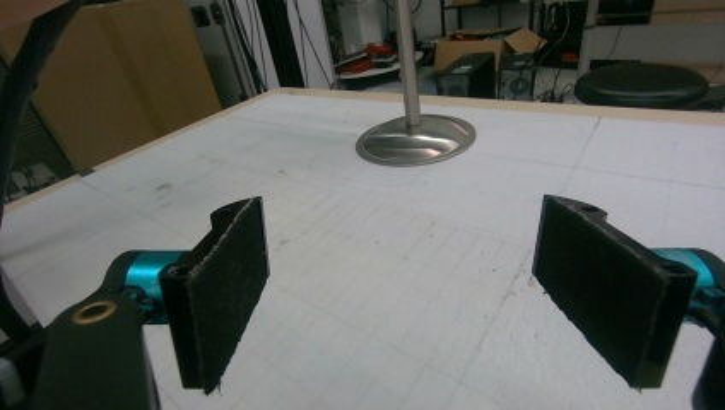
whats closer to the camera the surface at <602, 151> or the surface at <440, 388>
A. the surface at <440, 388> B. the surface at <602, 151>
A
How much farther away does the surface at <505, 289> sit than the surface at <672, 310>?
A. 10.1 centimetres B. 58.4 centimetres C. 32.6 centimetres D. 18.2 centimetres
D
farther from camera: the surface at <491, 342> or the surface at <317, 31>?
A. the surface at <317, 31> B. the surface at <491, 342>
A
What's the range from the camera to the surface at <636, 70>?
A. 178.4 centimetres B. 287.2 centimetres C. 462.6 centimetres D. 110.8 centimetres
D
